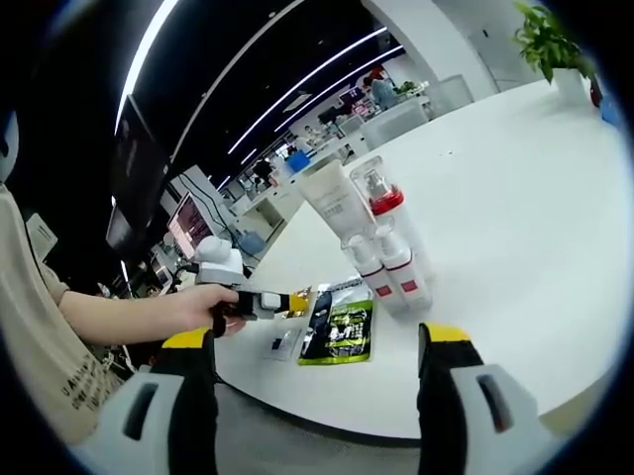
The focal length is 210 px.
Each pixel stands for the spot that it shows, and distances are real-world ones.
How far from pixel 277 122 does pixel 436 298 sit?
18.547 feet

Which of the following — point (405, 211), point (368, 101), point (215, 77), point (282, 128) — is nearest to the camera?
point (405, 211)

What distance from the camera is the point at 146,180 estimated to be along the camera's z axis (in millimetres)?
497

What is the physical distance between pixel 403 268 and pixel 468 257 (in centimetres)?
11.8

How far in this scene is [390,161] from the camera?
2.302 ft

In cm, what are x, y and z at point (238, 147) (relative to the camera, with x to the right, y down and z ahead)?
(-194.9, -227.8, 471.7)

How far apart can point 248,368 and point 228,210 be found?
12.359ft

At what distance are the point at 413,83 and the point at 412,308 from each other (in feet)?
18.031

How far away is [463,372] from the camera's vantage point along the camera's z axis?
0.049 m

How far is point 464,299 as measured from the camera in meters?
0.180

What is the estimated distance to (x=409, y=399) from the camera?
0.446 ft

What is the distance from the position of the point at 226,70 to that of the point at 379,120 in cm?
236.3

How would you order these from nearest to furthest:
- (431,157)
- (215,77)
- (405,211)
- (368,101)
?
(405,211), (431,157), (215,77), (368,101)

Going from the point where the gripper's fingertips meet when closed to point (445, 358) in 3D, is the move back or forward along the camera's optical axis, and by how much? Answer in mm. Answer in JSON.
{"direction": "back", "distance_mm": 67}

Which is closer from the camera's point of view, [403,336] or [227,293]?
[403,336]

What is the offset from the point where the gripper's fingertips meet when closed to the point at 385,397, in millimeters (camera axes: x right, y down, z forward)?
(59, 104, 25)

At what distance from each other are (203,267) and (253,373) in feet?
0.671

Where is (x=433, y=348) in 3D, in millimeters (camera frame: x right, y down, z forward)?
(50, 47, 69)

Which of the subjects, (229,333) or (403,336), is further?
(229,333)

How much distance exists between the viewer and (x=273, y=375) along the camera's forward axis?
0.880 feet

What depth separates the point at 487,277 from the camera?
0.174m

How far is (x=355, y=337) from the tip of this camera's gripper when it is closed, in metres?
0.141

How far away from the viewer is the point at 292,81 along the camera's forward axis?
3.390 m

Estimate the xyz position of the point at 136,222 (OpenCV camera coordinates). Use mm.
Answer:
(-806, -68, 683)

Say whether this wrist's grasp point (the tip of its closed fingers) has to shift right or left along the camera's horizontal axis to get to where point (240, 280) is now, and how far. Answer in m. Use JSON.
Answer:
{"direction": "left", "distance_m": 0.120}

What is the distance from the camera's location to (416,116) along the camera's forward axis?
3.084 ft

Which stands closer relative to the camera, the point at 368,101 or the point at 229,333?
the point at 229,333
